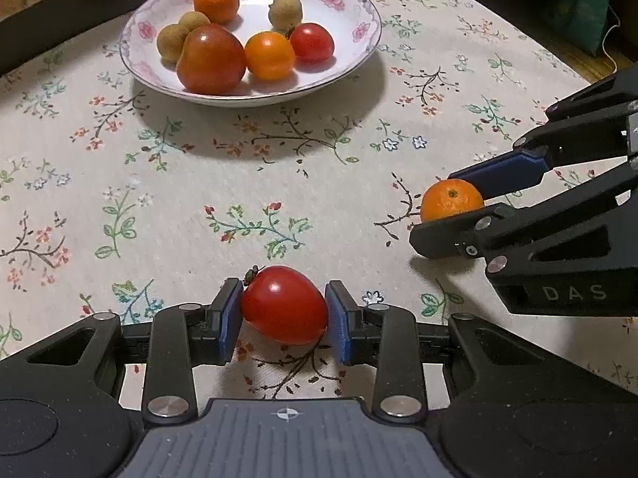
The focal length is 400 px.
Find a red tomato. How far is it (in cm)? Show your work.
Position in the image: (283, 304)
Opposite edges: (268, 337), (305, 276)
Apparent size = sqrt((305 - 268)^2 + (337 - 276)^2) = 71 px
Physical size ≈ 2.6 cm
Distance = focal length * physical size / apparent size = 400 * 2.6 / 71 = 14.6 cm
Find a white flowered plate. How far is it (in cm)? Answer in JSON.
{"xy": [333, 2], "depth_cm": 28.9}
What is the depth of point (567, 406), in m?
0.050
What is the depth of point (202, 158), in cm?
22.5
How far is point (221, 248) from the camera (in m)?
0.193
